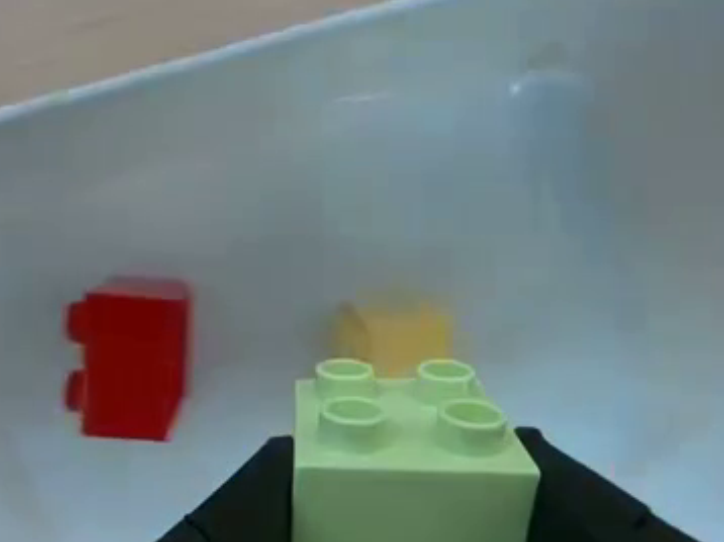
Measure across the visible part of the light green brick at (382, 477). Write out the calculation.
Real span ≈ 3.2 cm
Opposite edges: (294, 477), (538, 477)
Span in pixels = 538 − 294 = 244 px
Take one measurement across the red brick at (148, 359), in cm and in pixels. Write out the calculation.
Real span ≈ 2.3 cm
Opposite edges: (84, 358), (189, 360)
Span in pixels = √((189 − 84)² + (360 − 358)²) = 105 px
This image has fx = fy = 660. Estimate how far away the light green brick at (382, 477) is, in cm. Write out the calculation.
Depth = focal length × real span ÷ span in pixels = 660 × 3.2 ÷ 244 = 8.7 cm
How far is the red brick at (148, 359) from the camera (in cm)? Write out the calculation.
Depth = focal length × real span ÷ span in pixels = 660 × 2.3 ÷ 105 = 14.5 cm
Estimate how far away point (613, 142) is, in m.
0.18
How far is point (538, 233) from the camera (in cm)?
18.1
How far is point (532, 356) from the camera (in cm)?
18.9
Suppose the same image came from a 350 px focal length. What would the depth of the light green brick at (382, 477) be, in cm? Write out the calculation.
Depth = focal length × real span ÷ span in pixels = 350 × 3.2 ÷ 244 = 4.6 cm
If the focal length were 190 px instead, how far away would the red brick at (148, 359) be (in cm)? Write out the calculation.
Depth = focal length × real span ÷ span in pixels = 190 × 2.3 ÷ 105 = 4.2 cm
